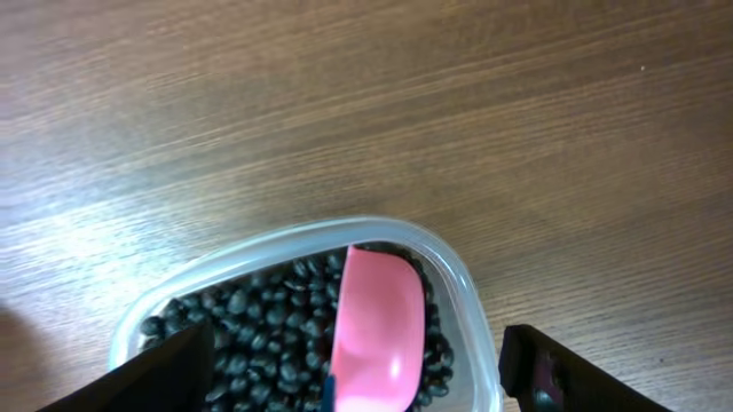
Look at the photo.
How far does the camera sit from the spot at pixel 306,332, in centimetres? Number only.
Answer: 17.8
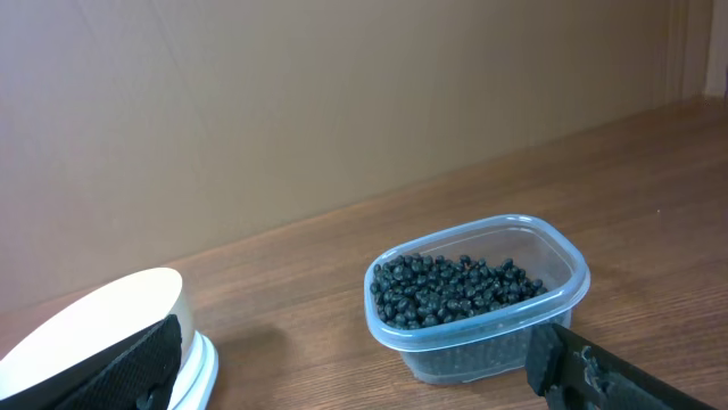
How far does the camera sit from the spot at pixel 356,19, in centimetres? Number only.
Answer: 51.6
